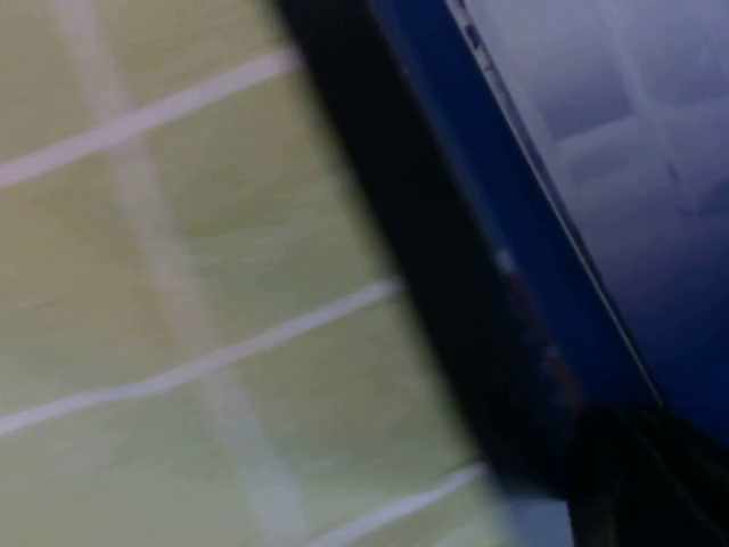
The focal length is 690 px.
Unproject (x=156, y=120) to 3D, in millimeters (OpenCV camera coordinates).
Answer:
(-37, -30, 127)

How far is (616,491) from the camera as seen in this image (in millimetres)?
85

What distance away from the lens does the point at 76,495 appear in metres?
0.132

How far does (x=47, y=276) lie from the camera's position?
0.129m

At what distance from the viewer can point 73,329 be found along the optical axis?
130 mm

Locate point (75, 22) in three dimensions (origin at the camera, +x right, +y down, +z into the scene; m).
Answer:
(-0.051, -0.047, 0.124)

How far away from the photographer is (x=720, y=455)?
0.092m

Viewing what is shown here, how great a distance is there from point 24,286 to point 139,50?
48 millimetres

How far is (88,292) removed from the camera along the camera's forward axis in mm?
130

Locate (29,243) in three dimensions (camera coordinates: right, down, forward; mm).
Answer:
(-61, -7, 128)

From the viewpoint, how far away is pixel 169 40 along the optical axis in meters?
0.126

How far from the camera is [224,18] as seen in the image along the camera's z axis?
0.126 meters

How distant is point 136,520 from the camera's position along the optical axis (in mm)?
133
